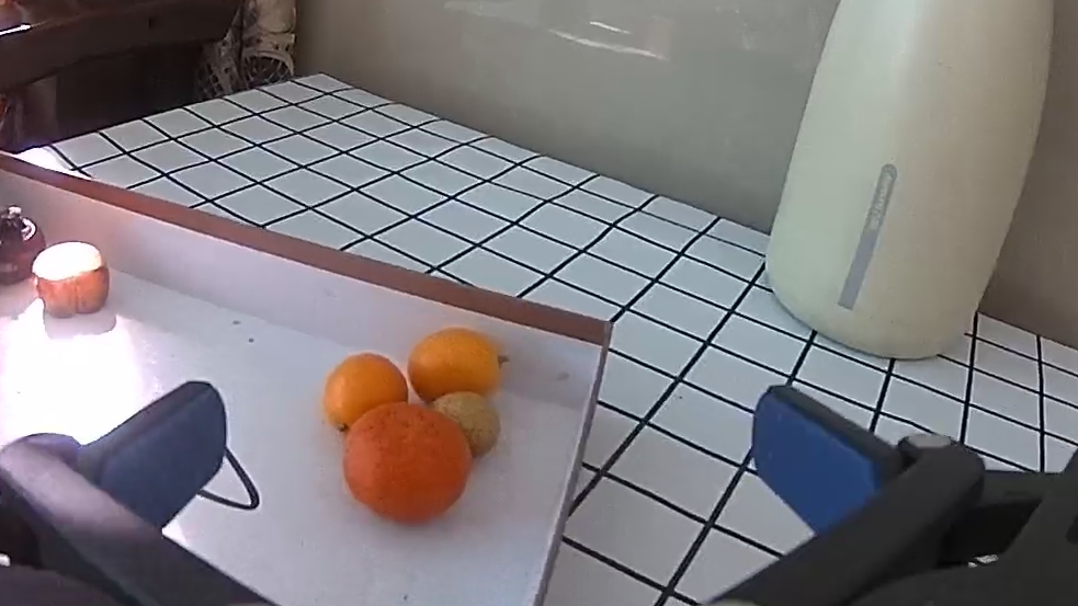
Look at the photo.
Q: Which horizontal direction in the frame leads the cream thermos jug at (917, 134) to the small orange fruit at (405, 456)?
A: Left
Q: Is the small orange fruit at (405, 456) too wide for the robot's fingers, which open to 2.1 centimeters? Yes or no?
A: Yes
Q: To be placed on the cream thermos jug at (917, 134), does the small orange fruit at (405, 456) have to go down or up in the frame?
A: Up
